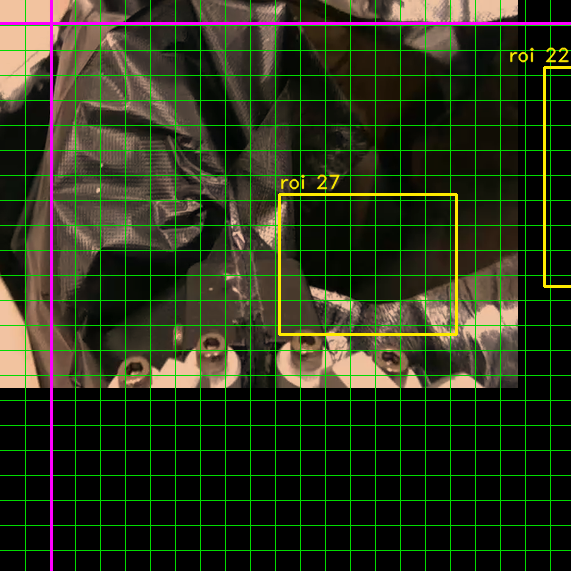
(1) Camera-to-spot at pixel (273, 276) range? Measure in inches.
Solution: 4.7 inches
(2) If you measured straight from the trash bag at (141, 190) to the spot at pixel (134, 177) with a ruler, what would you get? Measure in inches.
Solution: 0.2 inches
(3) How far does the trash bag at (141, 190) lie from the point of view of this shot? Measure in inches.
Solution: 5.4 inches
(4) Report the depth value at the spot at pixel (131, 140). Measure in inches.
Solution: 5.5 inches
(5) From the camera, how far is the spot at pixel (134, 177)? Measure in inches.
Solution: 5.4 inches
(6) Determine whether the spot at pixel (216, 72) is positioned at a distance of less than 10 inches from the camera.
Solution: yep
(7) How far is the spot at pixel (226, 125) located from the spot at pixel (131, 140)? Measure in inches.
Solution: 1.5 inches
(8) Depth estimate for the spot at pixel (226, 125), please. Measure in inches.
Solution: 6.2 inches
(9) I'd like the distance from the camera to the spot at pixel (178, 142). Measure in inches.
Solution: 5.7 inches
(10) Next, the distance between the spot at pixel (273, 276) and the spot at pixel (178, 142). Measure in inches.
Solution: 2.1 inches
